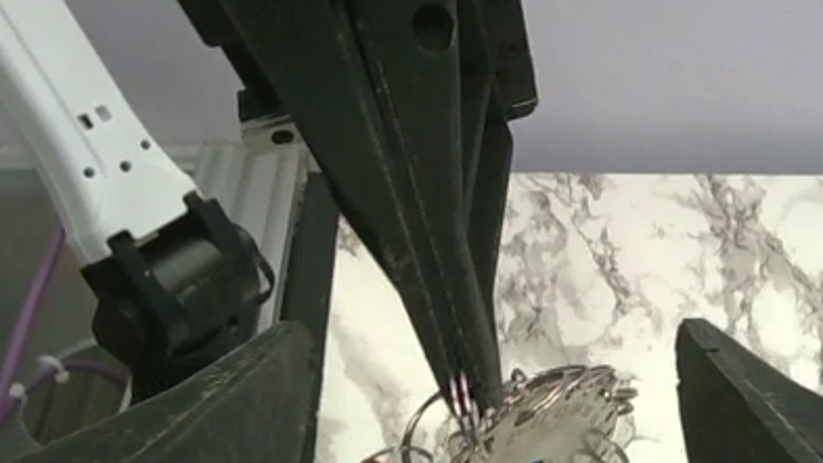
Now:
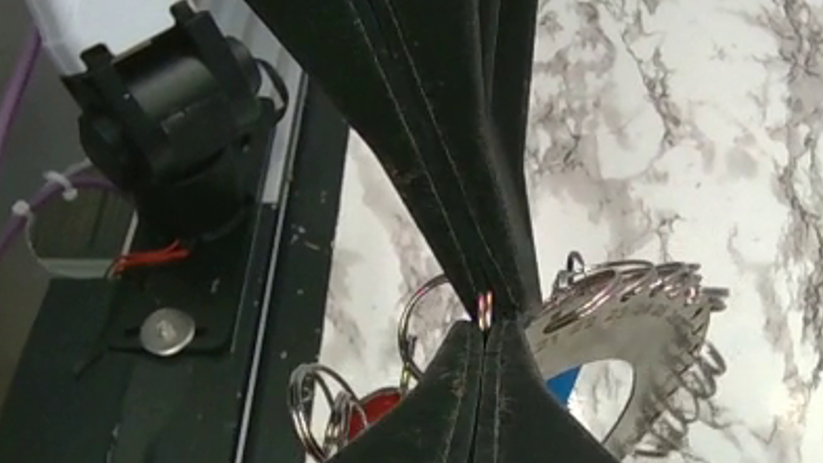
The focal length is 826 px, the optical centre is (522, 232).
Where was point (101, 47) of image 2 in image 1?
[125, 232]
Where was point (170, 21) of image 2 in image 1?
[183, 209]
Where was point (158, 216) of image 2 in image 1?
[153, 393]
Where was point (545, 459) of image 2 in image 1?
on the gripper
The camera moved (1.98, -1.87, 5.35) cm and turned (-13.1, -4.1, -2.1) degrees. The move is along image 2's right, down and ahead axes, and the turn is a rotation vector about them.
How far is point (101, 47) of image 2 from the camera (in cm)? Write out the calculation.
In image 1: (125, 232)
Lens distortion: small
Without the rotation = (125, 232) rotated by (13.1, 4.1, 2.1) degrees = (189, 29)
Disparity in x = 189 − 101 = 88 px
Pixels from centre = 189 − 522 = -333 px
Depth = (focal length × move right − pixels from centre × move ahead) / disparity = (826 × 1.98 − (-333) × 5.35) / 88 = (1635.48 − (-1781.55)) / 88 = 3417.03 / 88 = 38.8 cm
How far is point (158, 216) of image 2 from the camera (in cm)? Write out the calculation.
In image 1: (153, 393)
Lens distortion: small
Without the rotation = (153, 393) rotated by (13.1, 4.1, 2.1) degrees = (225, 188)
Disparity in x = 225 − 158 = 67 px
Pixels from centre = 225 − 522 = -297 px
Depth = (focal length × move right − pixels from centre × move ahead) / disparity = (826 × 1.98 − (-297) × 5.35) / 67 = (1635.48 − (-1588.95)) / 67 = 3224.43 / 67 = 48.1 cm
